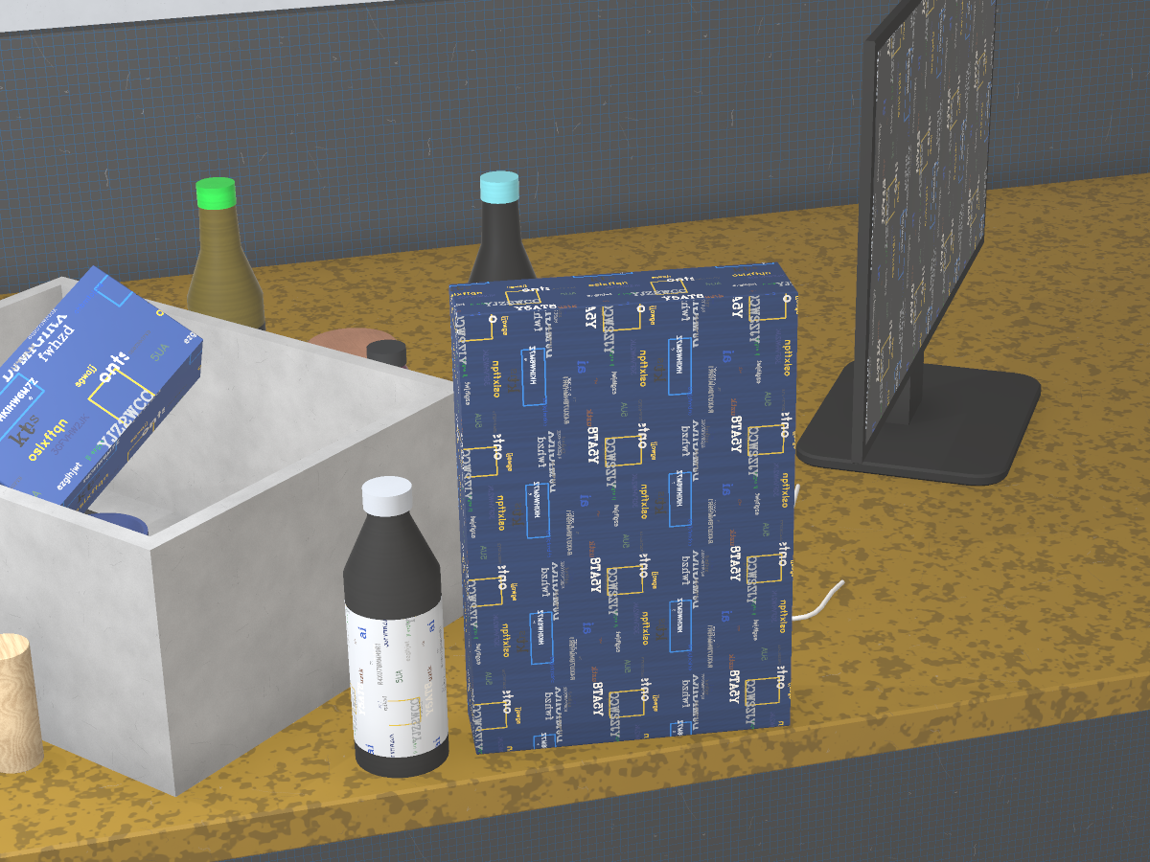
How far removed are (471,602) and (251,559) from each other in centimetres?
14.0

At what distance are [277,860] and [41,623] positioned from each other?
1.191 m

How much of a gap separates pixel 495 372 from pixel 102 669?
1.024ft

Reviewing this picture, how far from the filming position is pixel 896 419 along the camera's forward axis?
1927 millimetres

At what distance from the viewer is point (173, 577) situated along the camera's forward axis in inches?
55.35

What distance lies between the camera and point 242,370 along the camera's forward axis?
1.715 m

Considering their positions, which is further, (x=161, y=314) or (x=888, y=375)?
(x=888, y=375)

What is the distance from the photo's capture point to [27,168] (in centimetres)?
224.1

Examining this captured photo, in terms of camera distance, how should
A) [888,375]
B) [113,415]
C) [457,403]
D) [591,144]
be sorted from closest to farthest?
1. [457,403]
2. [113,415]
3. [888,375]
4. [591,144]

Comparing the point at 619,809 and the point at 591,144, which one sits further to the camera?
the point at 619,809

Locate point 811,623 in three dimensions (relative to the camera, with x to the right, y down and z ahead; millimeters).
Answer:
(164, 134, 1639)

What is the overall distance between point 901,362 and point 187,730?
64.9cm

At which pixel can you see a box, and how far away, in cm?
(626, 503), 143.4 cm

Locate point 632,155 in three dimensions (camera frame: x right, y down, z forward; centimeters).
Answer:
(5.8, -28.0, 239.6)

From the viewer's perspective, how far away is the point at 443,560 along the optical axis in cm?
162.7

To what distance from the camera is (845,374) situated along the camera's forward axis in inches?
79.84

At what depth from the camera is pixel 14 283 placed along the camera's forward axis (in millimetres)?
2282

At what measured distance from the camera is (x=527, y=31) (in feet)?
7.600
